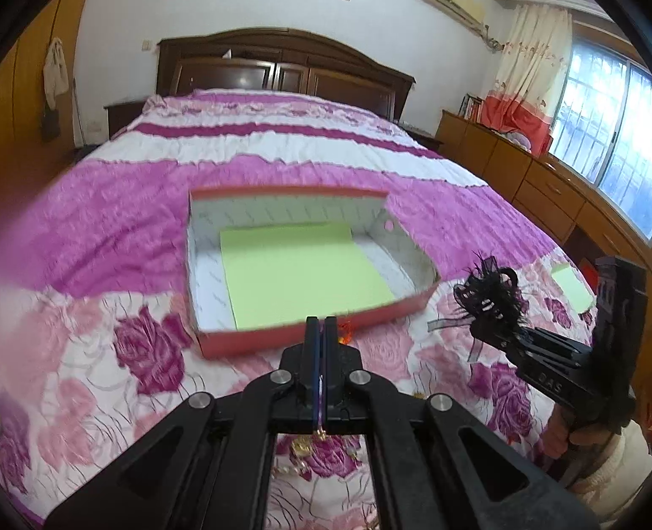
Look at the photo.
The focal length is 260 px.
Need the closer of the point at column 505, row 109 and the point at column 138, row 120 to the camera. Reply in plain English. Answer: Closer: the point at column 138, row 120
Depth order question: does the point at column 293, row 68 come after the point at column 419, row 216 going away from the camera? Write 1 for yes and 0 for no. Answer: 1
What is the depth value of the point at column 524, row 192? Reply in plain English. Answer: Roughly 1.37 m from the viewpoint.
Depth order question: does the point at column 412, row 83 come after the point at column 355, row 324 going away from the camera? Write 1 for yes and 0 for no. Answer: 1
